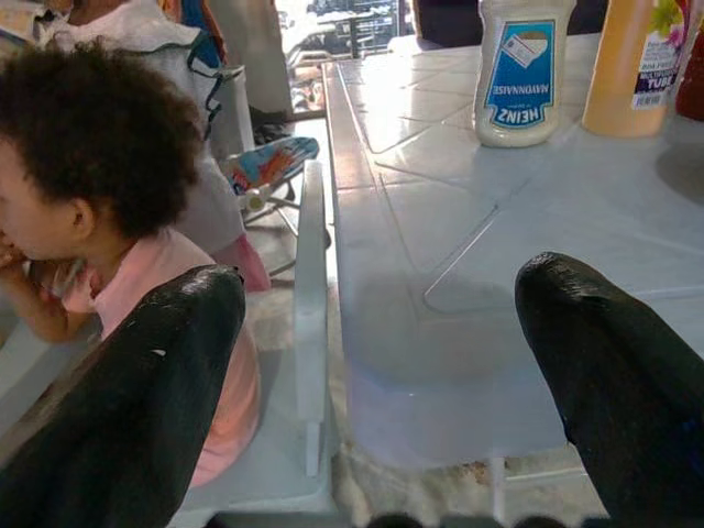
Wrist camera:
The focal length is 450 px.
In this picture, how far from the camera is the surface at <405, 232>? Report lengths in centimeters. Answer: 22.4 cm.
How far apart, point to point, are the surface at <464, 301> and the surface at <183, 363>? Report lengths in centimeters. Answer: About 12.2 cm, straight-line.
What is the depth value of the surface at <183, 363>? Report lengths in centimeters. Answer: 6.9 cm or so.
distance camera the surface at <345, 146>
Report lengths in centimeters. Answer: I'd say 35.9 cm.
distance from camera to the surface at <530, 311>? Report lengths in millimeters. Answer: About 95 mm from the camera.
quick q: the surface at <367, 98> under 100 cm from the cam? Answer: yes
